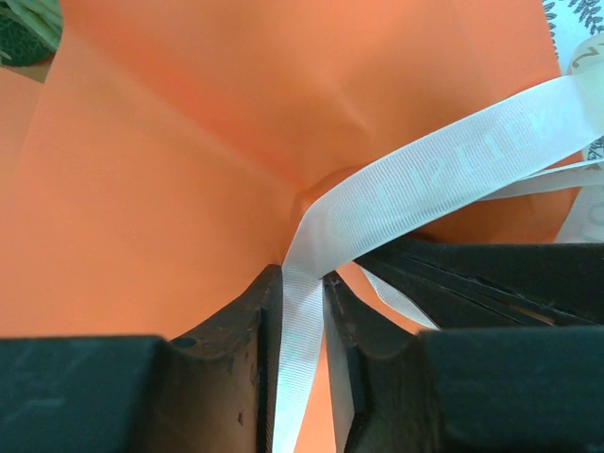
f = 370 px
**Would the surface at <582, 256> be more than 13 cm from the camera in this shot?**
No.

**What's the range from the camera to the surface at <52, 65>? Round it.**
12 cm.

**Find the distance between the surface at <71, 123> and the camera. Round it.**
13 cm.

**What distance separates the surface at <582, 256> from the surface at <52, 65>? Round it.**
16 cm.

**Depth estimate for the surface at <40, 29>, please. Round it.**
12 cm.

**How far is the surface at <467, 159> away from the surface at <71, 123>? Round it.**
13 cm.

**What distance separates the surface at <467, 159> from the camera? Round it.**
12 cm.

